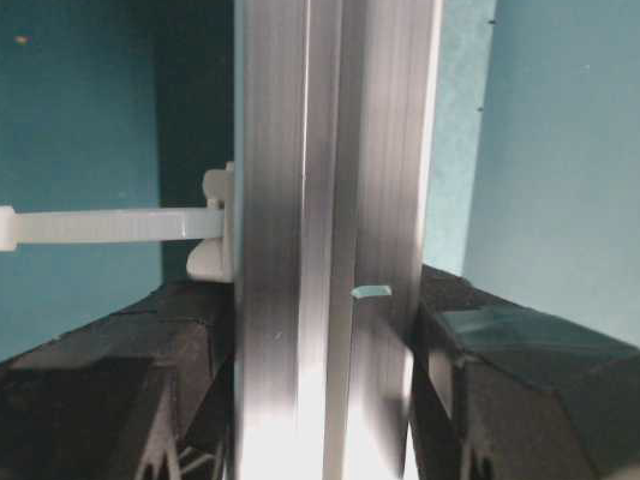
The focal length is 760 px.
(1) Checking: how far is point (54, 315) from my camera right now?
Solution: Around 0.194 meters.
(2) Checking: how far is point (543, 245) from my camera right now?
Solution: Around 0.186 meters.
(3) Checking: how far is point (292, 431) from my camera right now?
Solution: Around 0.123 meters.
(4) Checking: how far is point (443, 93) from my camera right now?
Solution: Around 0.173 meters.
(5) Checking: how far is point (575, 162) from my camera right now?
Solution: Around 0.179 meters.
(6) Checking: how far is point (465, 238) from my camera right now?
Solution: Around 0.185 meters.
